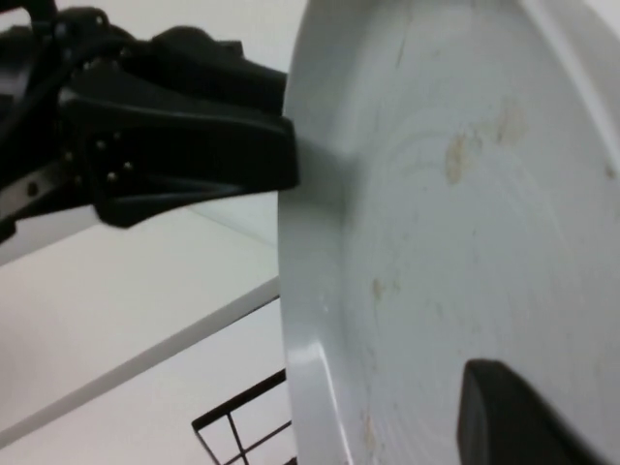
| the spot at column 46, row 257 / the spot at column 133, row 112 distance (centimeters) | 95.8 |
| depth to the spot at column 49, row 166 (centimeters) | 19.4 |
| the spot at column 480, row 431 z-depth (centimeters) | 9.9 |
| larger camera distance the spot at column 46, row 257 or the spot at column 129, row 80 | spot at column 46, row 257 |
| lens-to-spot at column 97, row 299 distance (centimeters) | 87.9 |
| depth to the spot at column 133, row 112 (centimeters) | 17.5 |
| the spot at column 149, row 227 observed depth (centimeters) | 104.4 |
